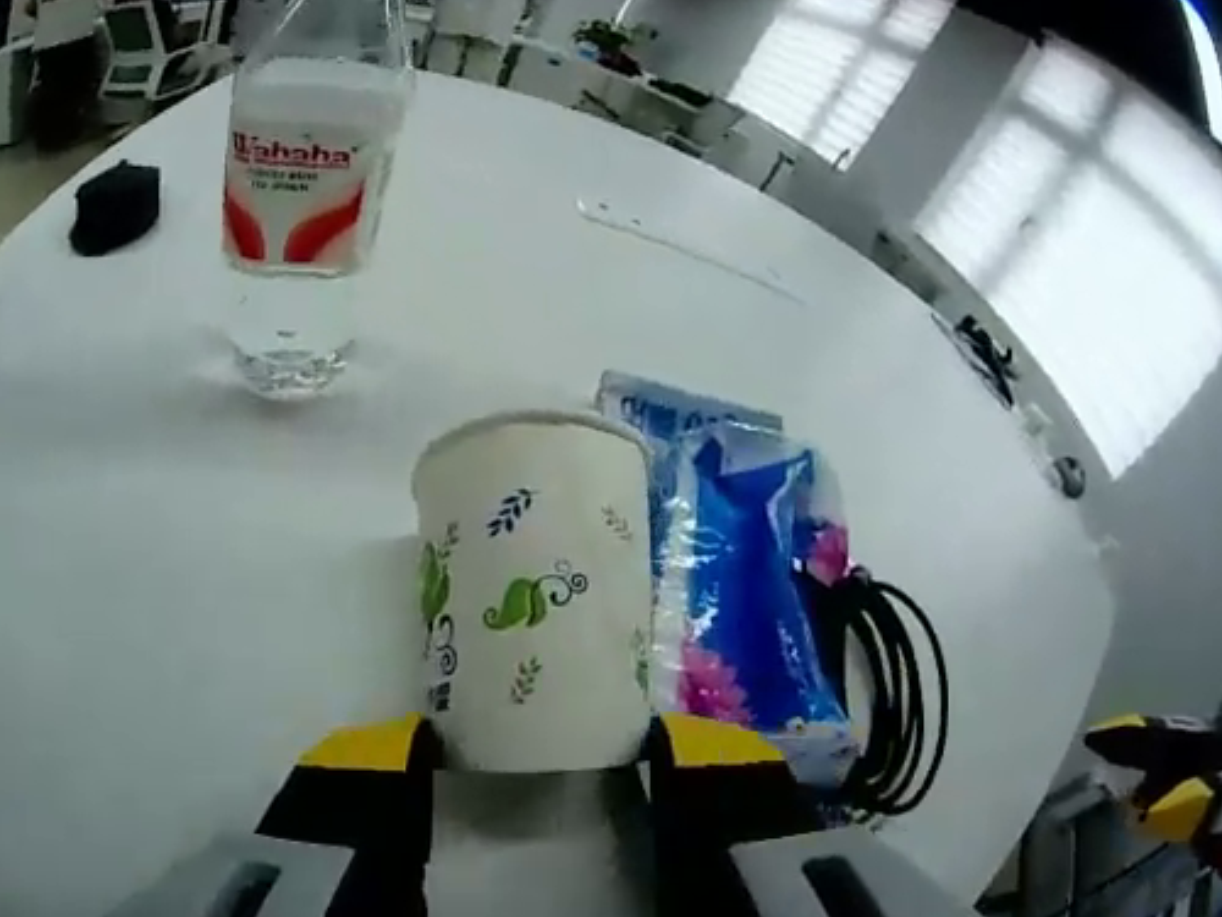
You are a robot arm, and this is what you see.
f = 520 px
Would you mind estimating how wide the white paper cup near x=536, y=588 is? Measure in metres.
0.053 m.
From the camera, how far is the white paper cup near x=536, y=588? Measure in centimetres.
10.4 cm.
